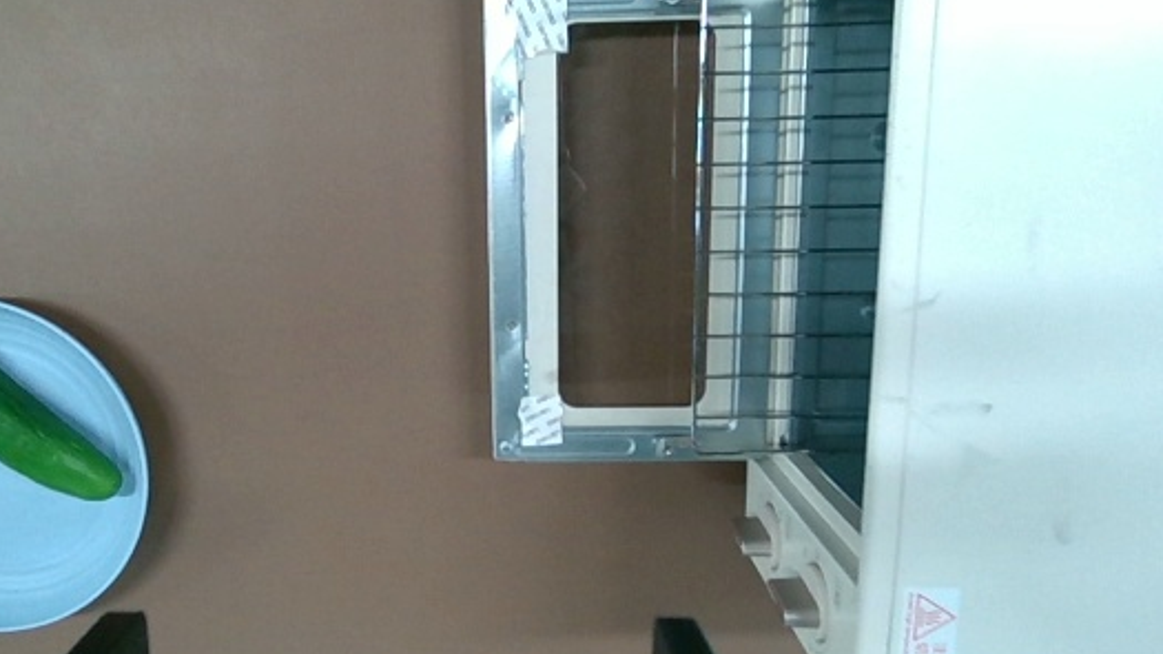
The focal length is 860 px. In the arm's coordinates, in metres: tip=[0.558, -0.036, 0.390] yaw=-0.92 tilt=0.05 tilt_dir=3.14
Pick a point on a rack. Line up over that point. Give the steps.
Rack: pixel (749, 213)
Going straight down, the gripper lands at: (476, 306)
Error right in the picture ~ 0.155 m
Error up in the picture ~ 0.057 m
Picture right, in the arm's axes = (cos(yaw), sin(yaw)) = (cos(-0.92), sin(-0.92)) = (0.606, -0.796)
Picture up, in the arm's axes = (-sin(yaw), cos(yaw)) = (0.796, 0.606)
Move = error right * picture right + error up * picture up = 0.155 * (0.606, -0.796) + 0.057 * (0.796, 0.606) = (0.139, -0.089) m
Goal = tip + move = (0.558, -0.036) + (0.139, -0.089) = (0.697, -0.125) m
Length of the move = sqrt(0.139**2 + (-0.089)**2) = 0.165 m
Lined up to begin with (within 0.02 m)? 0.165 >= 0.02, so no
